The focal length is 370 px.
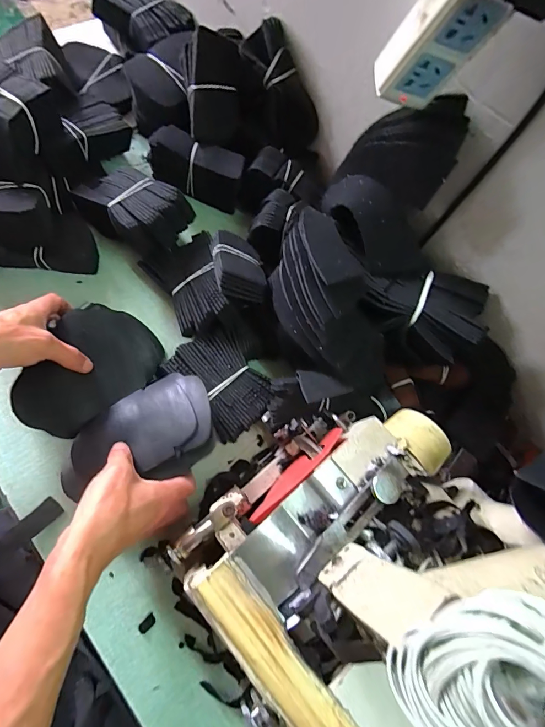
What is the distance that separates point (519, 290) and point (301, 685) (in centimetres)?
41.4

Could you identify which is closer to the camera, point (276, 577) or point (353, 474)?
point (276, 577)

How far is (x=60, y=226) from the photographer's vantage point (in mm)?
447

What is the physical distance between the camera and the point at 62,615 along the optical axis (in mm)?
242

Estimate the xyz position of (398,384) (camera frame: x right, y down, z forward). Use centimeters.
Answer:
(15.7, 2.7, 47.8)

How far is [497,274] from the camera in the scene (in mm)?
414

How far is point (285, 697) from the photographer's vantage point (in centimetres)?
26.6

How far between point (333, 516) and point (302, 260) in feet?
0.80

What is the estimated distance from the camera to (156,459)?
0.37 metres

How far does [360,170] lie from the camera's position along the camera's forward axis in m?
0.41

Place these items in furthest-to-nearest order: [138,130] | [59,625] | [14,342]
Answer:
[138,130]
[14,342]
[59,625]

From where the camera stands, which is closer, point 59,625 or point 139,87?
point 59,625

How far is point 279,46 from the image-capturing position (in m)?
0.42

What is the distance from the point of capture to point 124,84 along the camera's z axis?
538 mm

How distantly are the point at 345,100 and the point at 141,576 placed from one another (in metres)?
0.57

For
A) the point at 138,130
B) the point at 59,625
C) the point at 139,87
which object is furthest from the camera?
the point at 138,130

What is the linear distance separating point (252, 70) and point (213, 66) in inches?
1.84

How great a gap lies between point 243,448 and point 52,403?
221mm

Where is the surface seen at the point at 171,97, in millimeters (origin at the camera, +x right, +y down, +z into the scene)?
(-135, -351, 489)

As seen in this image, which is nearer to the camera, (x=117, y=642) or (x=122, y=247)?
(x=117, y=642)

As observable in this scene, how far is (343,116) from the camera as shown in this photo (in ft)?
1.44

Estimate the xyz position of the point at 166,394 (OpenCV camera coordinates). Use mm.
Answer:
(-120, 35, 407)

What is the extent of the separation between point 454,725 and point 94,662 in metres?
0.38
